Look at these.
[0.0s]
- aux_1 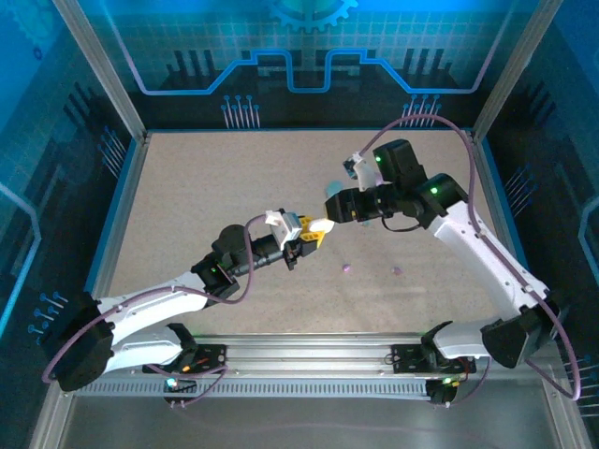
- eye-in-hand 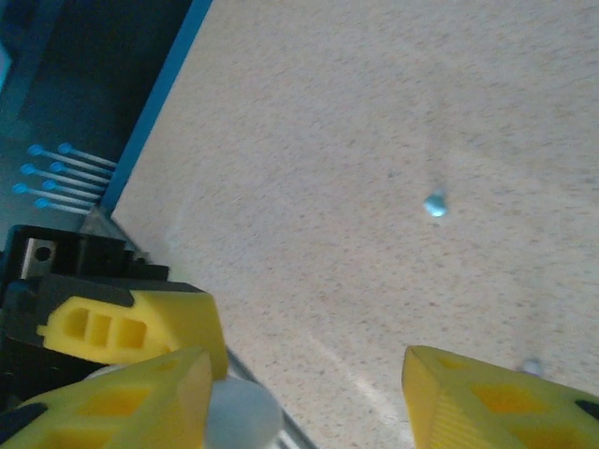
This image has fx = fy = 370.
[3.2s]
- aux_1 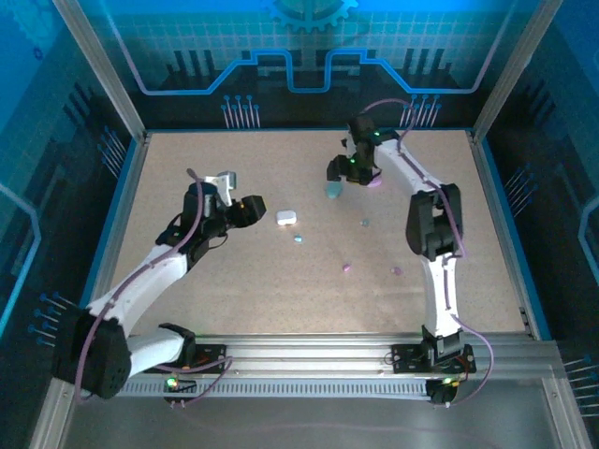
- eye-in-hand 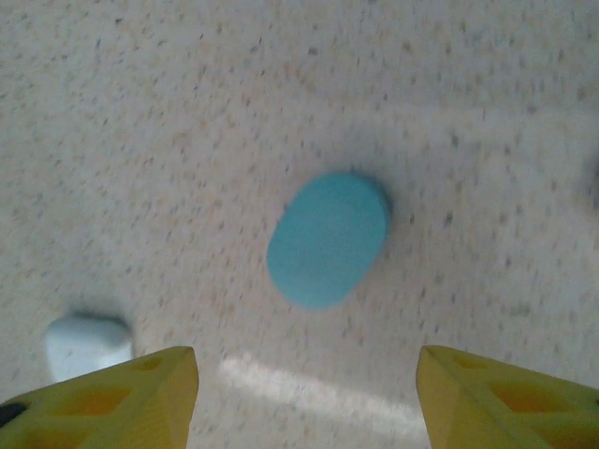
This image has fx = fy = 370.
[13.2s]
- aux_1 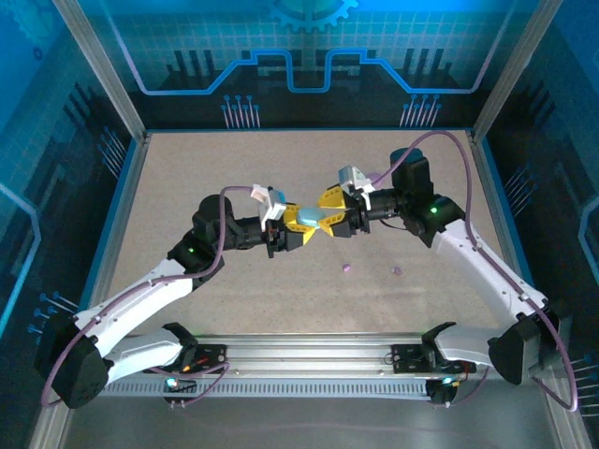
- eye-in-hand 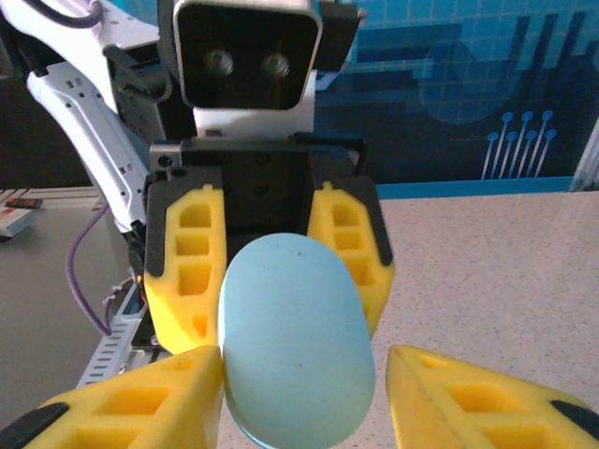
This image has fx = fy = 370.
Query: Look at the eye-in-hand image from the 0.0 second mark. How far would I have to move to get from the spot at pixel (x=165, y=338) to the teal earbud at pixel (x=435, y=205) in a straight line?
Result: 28.6 cm
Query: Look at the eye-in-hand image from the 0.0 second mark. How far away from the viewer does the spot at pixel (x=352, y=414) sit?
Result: 36.2 cm
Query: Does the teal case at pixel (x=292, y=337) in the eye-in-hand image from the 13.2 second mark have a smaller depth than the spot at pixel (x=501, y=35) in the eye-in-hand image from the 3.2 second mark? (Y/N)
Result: Y
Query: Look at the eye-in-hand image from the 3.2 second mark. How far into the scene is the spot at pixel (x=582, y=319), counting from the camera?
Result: 14.0 cm
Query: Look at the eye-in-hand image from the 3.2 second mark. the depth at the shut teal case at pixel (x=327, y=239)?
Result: 14.4 cm
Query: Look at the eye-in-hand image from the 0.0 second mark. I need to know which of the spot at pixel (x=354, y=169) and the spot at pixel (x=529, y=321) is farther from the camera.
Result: The spot at pixel (x=354, y=169)
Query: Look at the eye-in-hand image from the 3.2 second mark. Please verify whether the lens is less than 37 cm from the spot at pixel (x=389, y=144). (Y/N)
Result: Y
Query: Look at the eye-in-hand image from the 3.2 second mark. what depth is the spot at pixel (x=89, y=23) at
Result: 19.7 cm
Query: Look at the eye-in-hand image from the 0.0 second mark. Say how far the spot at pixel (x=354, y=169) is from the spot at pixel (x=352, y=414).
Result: 25.6 cm
